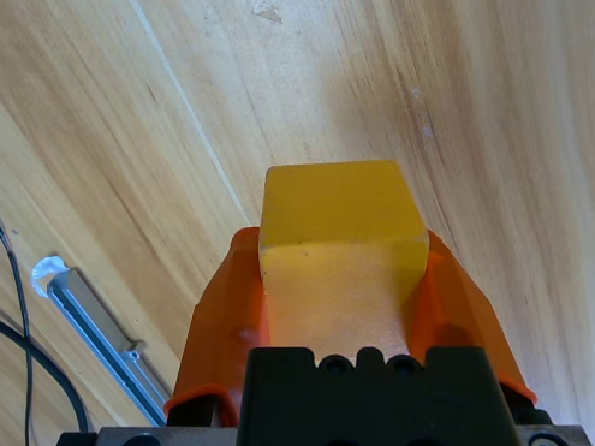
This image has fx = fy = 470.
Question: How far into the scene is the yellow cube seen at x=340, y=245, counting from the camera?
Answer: 4.5 inches.

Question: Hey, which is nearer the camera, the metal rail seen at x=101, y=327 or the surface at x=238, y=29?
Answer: The surface at x=238, y=29.

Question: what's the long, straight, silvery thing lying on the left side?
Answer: it looks like a metal rail with a groove along it.

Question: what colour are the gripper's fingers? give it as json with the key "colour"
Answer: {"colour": "orange"}

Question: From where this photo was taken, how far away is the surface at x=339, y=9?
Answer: 7.5 inches.

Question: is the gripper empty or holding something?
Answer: holding something

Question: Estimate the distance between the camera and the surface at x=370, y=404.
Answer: 2.8 inches.

